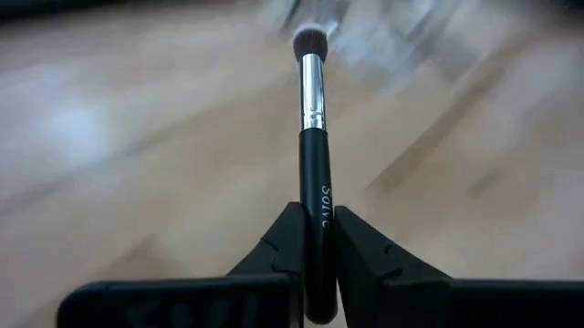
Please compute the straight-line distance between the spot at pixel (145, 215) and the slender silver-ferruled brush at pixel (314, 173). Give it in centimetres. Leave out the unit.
8
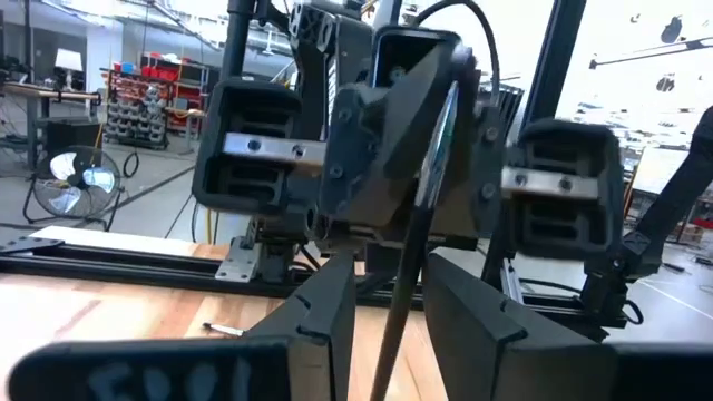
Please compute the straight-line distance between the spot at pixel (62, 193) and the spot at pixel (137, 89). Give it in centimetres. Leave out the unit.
221
